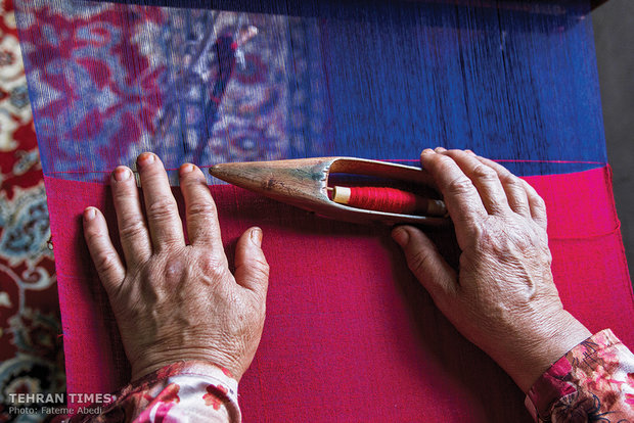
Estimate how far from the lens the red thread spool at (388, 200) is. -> about 18.1in
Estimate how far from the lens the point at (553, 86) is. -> about 22.3in
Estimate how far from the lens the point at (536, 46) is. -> about 22.3in
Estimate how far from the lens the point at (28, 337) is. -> about 23.4in
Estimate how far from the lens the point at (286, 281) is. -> about 18.2in
